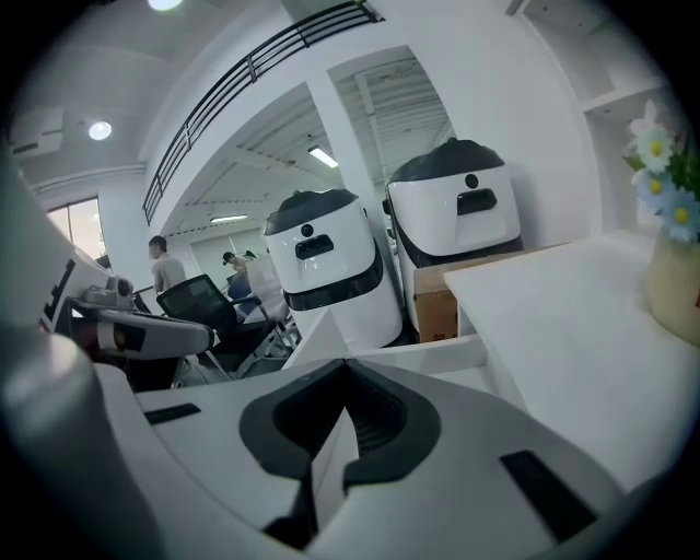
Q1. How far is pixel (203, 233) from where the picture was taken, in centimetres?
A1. 423

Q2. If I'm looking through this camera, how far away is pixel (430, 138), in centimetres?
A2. 326

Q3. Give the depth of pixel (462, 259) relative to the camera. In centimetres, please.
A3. 55

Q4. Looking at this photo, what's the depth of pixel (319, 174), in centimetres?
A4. 419

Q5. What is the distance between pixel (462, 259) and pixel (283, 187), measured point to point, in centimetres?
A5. 491

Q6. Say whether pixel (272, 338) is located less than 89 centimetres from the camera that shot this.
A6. no

